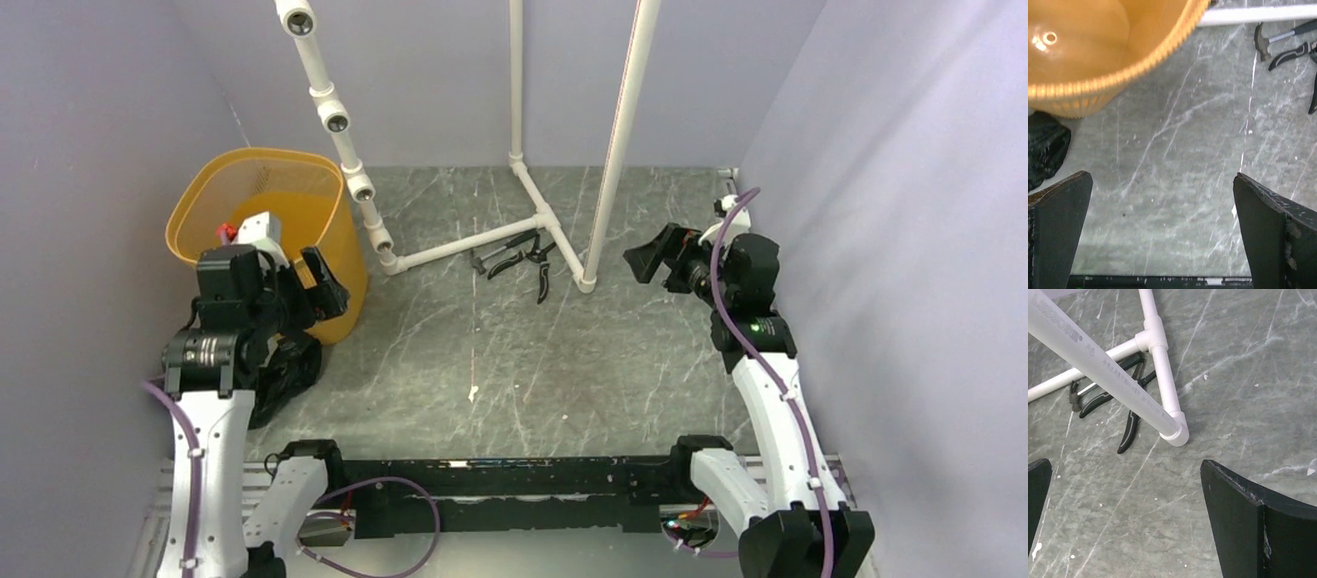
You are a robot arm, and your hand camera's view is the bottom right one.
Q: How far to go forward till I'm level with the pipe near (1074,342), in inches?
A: ~3.2 in
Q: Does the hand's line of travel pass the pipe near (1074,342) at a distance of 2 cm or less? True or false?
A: false
